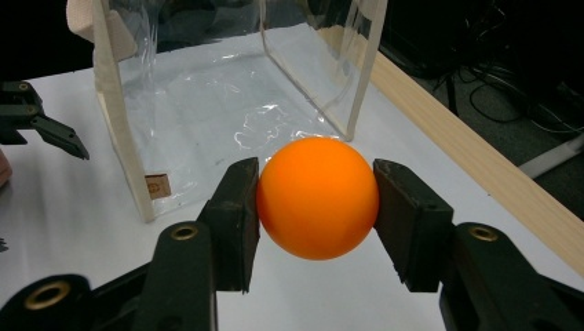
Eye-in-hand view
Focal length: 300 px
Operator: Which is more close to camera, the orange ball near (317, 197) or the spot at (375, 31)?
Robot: The orange ball near (317, 197)
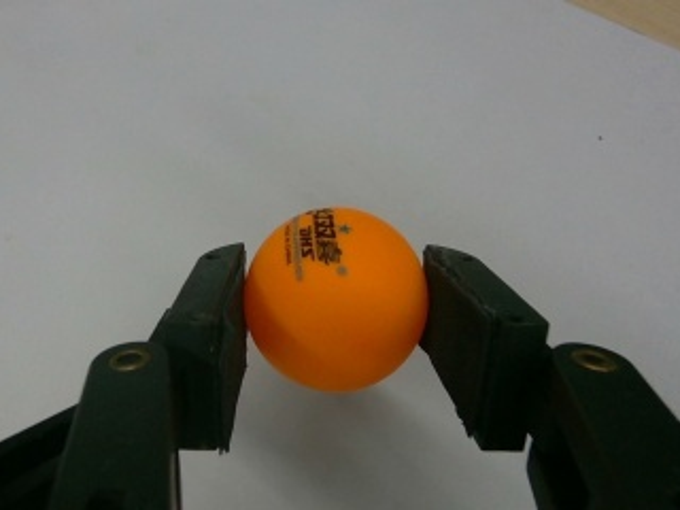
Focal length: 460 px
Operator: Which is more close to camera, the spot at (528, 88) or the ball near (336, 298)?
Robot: The ball near (336, 298)
